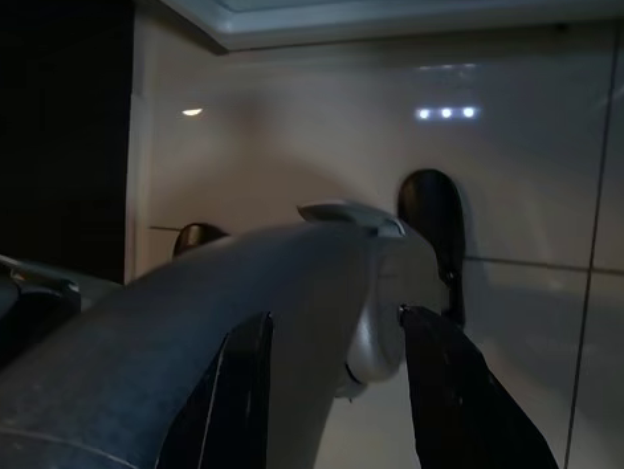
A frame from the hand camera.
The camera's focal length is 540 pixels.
point (364,13) z-depth - 54 centimetres
point (13,453)-point (305,66) closer to camera - point (13,453)
foreground pick, point (187,138) vs point (371,20) - point (371,20)
